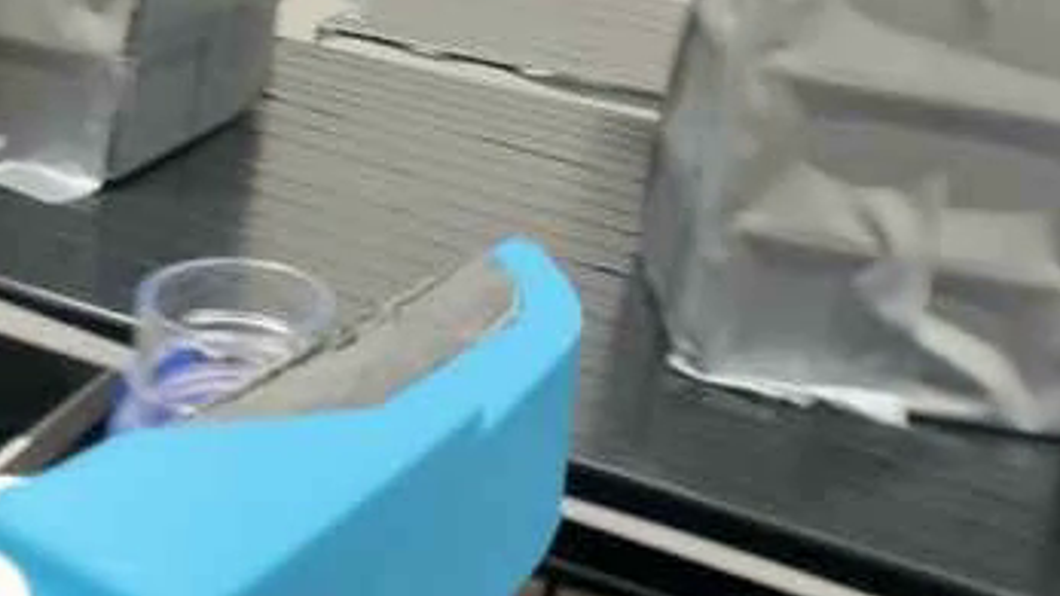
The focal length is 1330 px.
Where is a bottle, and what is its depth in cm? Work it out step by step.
Pixel: (224, 313)
Opposite edges: (125, 375), (301, 270)
Span in the image = √((301 - 125)² + (375 - 270)²) = 205 px
Physical span ≈ 3.6 cm
Distance = focal length · physical span / span in the image = 1330 · 3.6 / 205 = 23.4 cm
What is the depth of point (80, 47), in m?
0.349
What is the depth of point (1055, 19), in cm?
27.0
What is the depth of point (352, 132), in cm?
43.5
